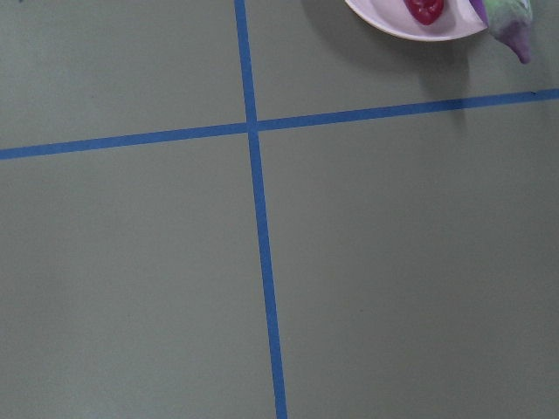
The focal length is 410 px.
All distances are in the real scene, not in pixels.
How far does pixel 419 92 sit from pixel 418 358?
249 millimetres

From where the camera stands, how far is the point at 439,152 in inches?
15.01

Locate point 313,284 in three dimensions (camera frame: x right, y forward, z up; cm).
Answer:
(3.2, 38.1, -6.9)

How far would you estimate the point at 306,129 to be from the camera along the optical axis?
38.6 cm

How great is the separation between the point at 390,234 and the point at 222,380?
0.687ft

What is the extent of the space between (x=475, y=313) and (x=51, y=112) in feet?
1.469

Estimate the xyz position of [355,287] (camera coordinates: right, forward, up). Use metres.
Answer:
(0.072, 0.380, -0.072)

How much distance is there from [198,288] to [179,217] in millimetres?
70

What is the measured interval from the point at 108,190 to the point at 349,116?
0.793 ft

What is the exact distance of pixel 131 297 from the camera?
387 millimetres

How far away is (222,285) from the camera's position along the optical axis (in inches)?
15.12

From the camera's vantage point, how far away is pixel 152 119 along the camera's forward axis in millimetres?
392

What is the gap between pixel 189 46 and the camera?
0.393 m

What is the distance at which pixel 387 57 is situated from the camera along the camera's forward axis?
386 millimetres

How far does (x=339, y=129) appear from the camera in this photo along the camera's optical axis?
1.264 ft

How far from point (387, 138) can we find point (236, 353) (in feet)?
0.813

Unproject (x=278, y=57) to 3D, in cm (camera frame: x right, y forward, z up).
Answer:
(-0.1, 38.9, 14.8)

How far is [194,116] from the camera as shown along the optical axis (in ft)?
1.281
